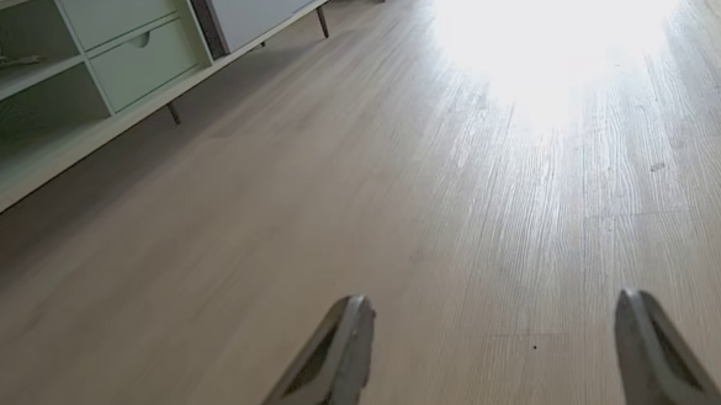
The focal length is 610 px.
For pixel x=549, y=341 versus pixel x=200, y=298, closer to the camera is pixel x=549, y=341.
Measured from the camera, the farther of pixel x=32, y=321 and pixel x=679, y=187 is pixel x=32, y=321.
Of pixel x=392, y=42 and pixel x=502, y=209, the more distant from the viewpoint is pixel x=392, y=42.
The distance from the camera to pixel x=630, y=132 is 1259mm.
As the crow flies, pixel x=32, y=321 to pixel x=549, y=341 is 955mm.
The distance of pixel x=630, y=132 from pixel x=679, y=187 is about 277mm.
